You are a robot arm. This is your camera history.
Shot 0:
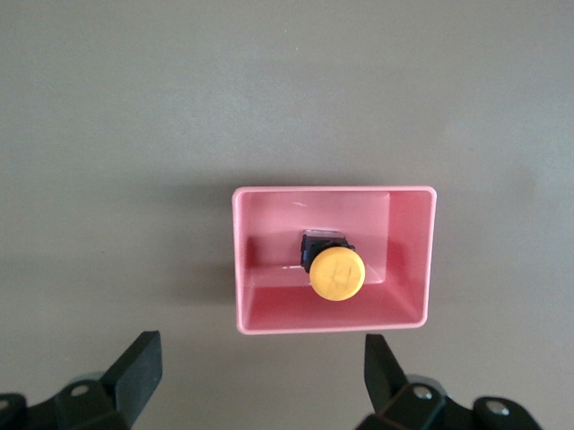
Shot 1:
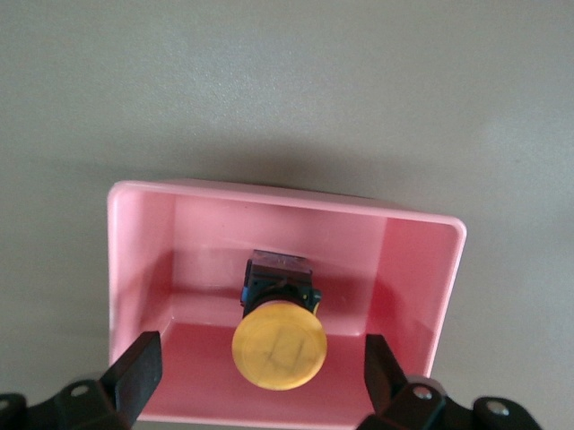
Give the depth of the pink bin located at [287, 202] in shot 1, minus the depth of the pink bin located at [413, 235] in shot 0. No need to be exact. -5 in.
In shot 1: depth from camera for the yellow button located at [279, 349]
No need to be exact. 5 in.
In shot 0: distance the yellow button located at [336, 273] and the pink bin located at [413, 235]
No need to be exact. 3 in.
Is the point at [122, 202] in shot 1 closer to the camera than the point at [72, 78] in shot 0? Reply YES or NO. YES.
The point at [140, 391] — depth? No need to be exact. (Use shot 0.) 5 in.
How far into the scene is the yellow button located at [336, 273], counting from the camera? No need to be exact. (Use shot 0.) 9 in.
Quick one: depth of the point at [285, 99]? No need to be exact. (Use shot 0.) 12 in.
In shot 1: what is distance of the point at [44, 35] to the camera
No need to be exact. 7 in.
